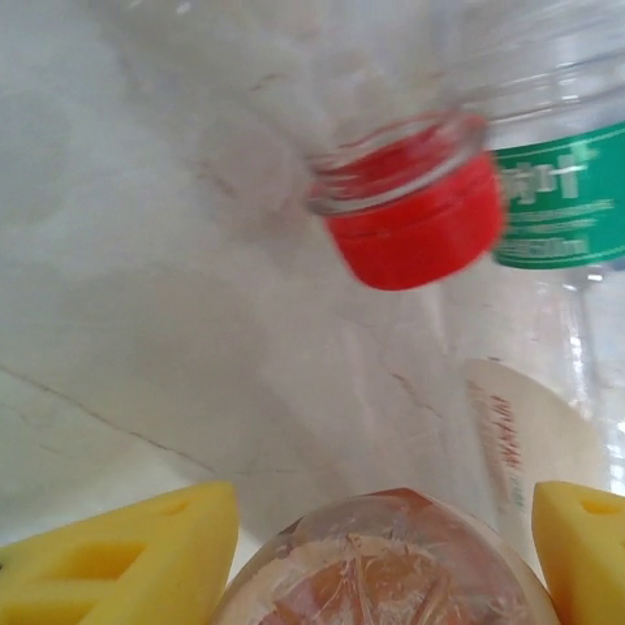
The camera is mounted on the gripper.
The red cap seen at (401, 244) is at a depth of 7.8 cm.
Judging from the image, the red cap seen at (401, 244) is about 2.7 cm long.
